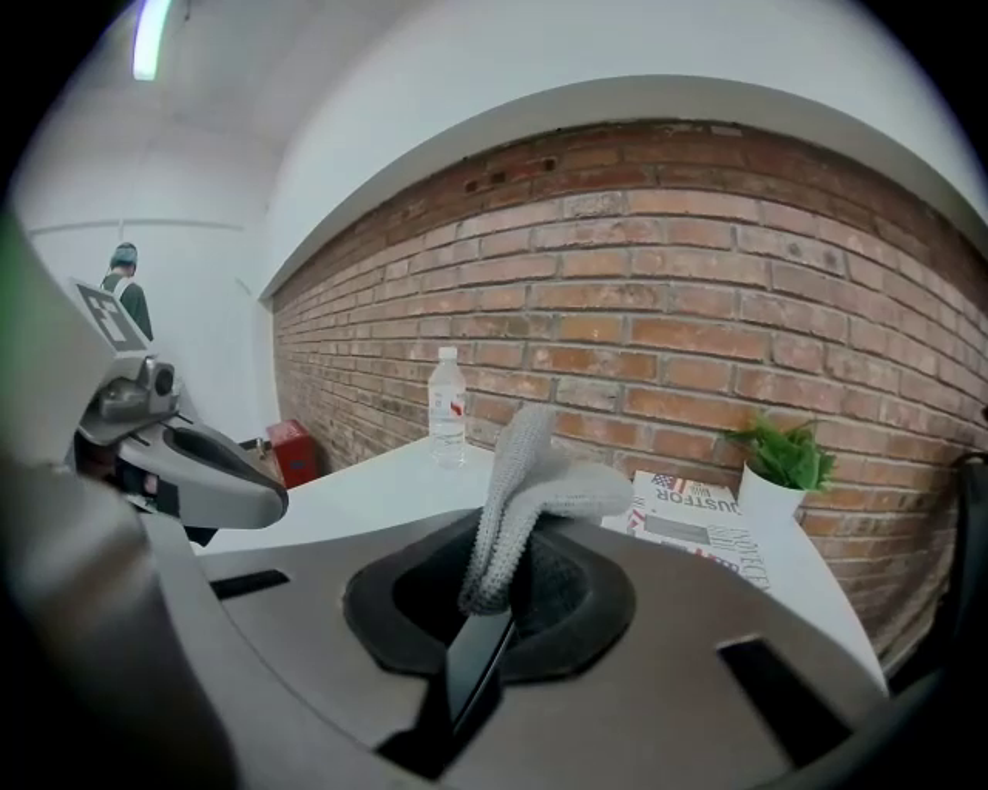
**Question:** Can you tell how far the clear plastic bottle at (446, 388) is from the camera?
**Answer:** 15.6 in.

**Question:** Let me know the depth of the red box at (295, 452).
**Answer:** 37.9 in.

